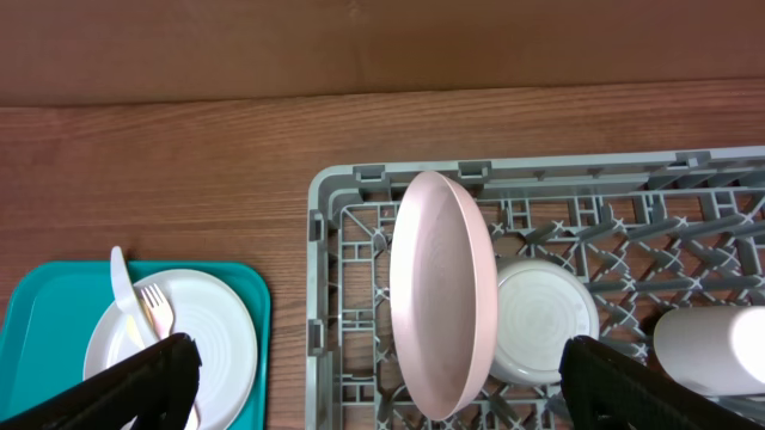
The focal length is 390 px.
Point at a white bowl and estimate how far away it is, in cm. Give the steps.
Pixel: (544, 321)
Endpoints: (542, 383), (551, 262)
Apparent span = sqrt((551 - 542)^2 + (383 - 262)^2) = 121 px
True span: about 9.7 cm
Distance = focal length * true span / apparent span = 390 * 9.7 / 121 = 31.3 cm
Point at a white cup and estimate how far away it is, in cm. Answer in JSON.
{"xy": [718, 350], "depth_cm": 28.8}
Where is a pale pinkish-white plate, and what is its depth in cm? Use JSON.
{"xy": [441, 298], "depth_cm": 33.2}
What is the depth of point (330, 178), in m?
0.36
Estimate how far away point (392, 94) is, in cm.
48.7
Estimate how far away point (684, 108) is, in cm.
45.1
